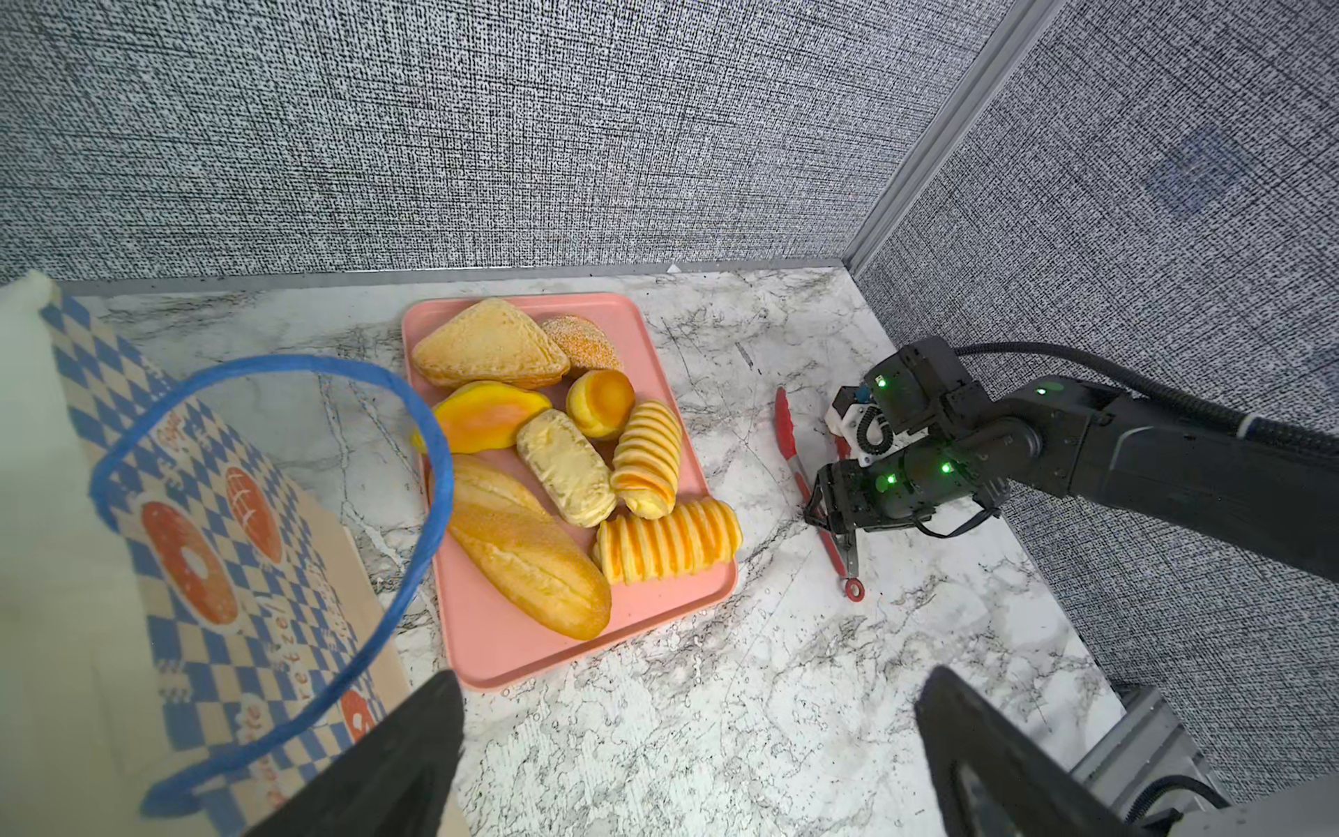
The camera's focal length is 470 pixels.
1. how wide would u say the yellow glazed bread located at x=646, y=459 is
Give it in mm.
Approx. 62 mm
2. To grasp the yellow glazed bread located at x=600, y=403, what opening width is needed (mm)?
Approx. 66 mm
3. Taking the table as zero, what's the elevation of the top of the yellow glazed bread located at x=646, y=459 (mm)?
Approx. 84 mm
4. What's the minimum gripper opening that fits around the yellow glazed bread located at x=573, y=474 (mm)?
Approx. 53 mm
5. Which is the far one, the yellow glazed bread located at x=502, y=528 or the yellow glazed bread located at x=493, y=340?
The yellow glazed bread located at x=493, y=340
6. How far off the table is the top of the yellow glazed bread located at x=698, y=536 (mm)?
Approx. 50 mm
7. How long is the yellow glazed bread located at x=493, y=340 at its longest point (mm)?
Approx. 126 mm
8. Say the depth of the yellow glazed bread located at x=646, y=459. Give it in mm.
Approx. 416 mm
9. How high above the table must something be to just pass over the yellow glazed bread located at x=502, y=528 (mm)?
Approx. 57 mm
